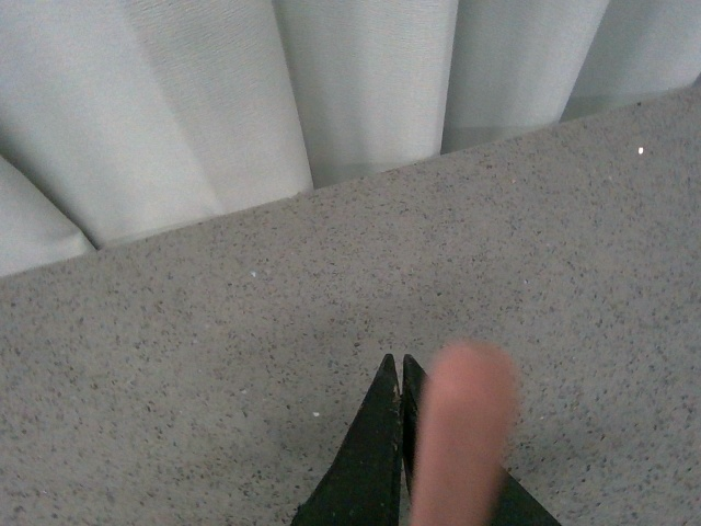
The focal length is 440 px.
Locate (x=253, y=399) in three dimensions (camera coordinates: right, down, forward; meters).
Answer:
(-0.055, 0.074, 0.246)

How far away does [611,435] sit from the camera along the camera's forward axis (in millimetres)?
226

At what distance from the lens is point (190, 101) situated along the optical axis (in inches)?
9.16

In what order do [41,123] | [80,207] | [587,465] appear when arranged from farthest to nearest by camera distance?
1. [80,207]
2. [41,123]
3. [587,465]

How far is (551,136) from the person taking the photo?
1.110 ft

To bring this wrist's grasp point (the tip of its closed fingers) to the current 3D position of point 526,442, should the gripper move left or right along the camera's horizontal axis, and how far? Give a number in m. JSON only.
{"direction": "right", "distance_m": 0.084}

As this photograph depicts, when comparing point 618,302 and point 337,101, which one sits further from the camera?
point 337,101

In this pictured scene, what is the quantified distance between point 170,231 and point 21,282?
0.10m

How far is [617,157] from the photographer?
323 mm

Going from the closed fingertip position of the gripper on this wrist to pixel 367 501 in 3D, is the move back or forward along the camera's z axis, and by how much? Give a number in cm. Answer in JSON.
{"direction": "back", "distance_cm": 4.1}

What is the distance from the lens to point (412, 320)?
0.872ft

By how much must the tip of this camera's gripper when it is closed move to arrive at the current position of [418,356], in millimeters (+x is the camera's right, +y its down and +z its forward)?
(32, 29, 154)

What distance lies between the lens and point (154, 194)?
0.30 m

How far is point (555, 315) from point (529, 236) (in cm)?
5.8

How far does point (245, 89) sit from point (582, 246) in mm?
232

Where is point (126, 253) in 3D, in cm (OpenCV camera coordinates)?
(-15.8, -1.0, 30.5)

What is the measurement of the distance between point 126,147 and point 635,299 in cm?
32.5

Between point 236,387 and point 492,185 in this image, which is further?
point 492,185

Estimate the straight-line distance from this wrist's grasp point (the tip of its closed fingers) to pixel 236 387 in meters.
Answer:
0.17

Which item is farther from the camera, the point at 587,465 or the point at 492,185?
the point at 492,185

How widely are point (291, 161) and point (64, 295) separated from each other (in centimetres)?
17.8

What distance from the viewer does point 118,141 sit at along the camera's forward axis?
0.26 m

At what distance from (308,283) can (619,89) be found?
0.34 meters

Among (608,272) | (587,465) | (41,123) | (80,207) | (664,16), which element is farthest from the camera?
(664,16)

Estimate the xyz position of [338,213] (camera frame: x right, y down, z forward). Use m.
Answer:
(-0.008, -0.039, 0.311)

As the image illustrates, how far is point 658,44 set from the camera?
0.35 metres

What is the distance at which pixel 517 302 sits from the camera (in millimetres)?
268
